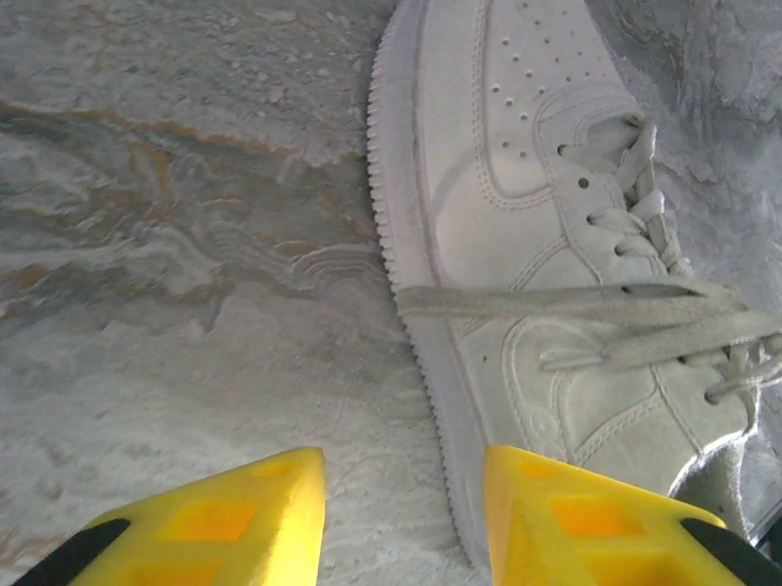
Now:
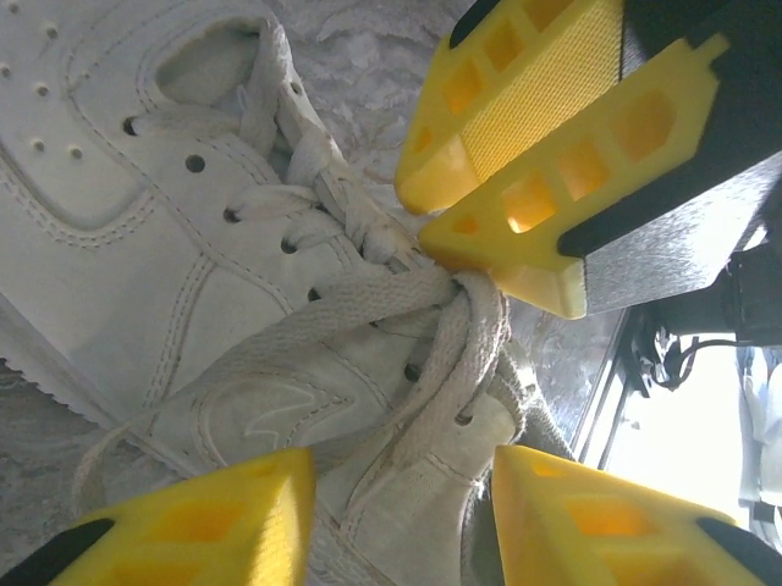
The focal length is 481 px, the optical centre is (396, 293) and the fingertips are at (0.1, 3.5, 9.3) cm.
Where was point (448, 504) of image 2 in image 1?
[676, 459]
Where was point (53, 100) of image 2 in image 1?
[527, 123]
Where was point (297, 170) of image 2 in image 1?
[641, 209]
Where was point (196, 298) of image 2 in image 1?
[546, 260]
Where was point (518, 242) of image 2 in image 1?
out of view
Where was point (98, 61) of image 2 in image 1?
[560, 112]
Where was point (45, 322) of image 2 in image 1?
[446, 240]
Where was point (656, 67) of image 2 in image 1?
out of view
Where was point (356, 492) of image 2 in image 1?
[604, 427]
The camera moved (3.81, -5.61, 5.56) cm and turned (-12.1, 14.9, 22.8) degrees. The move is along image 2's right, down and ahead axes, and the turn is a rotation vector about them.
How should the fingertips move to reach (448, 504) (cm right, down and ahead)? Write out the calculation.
Match in image 1: (676, 459)
Lens distortion: small
Without the rotation = (676, 459) rotated by (12.1, -14.9, -22.8) degrees = (542, 261)
Parallax in y = 261 - 504 = -243 px
Pixels from centre = 261 - 293 = -32 px
Depth = (focal length × move down - pixels from centre × move ahead) / parallax = (481 × (-5.61) - (-32) × 5.56) / (-243) = (-2698.41 - (-177.92)) / (-243) = -2520.49 / (-243) = 10.4 cm
Right of the camera = (x - centre x) × depth / focal length = (448 - 396) × 10.4 / 481 = 1.1 cm
Down from the camera = (y - centre y) × depth / focal length = (504 - 293) × 10.4 / 481 = 4.6 cm
From the fingertips = (right, down, depth) - fingertips = (1.1, 4.6, 10.4) - (0.1, 3.5, 9.3) = (1.0, 1.1, 1.1) cm
Between the fingers? maybe
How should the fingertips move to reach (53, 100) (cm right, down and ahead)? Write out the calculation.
Match in image 1: (527, 123)
Lens distortion: small
Without the rotation = (527, 123) rotated by (12.1, -14.9, -22.8) degrees = (305, -13)
Parallax in x = 305 - 53 = 252 px
Pixels from centre = 305 - 396 = -91 px
Depth = (focal length × move right - pixels from centre × move ahead) / parallax = (481 × 3.81 - (-91) × 5.56) / 252 = (1832.61 - (-505.96)) / 252 = 2338.57 / 252 = 9.3 cm
Right of the camera = (x - centre x) × depth / focal length = (53 - 396) × 9.3 / 481 = -6.6 cm
Down from the camera = (y - centre y) × depth / focal length = (100 - 293) × 9.3 / 481 = -3.7 cm
From the fingertips = (right, down, depth) - fingertips = (-6.6, -3.7, 9.3) - (0.1, 3.5, 9.3) = (-6.7, -7.2, 0.0) cm
Between the fingers? no
